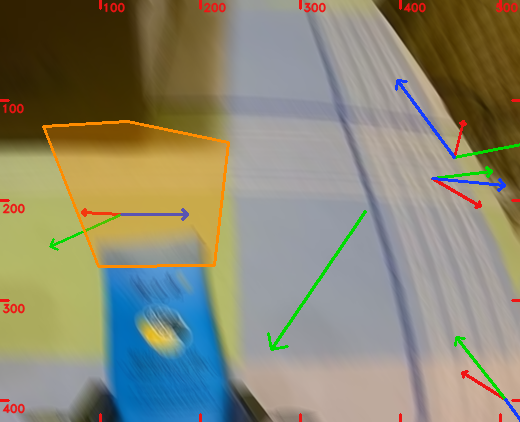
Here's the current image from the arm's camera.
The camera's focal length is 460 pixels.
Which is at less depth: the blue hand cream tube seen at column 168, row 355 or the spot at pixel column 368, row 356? The blue hand cream tube seen at column 168, row 355, I think.
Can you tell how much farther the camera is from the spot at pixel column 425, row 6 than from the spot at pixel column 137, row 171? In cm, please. I'd say 37.1cm.
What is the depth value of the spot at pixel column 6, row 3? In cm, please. The camera is 18.6cm from the spot at pixel column 6, row 3.
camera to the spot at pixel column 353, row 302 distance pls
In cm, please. The camera is 20.6cm from the spot at pixel column 353, row 302.
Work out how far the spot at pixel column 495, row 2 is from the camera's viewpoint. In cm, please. Its depth is about 62.5cm.
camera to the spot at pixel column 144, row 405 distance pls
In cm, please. Somewhere near 12.6cm.
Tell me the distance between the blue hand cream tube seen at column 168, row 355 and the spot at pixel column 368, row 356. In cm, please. It's about 9.0cm.
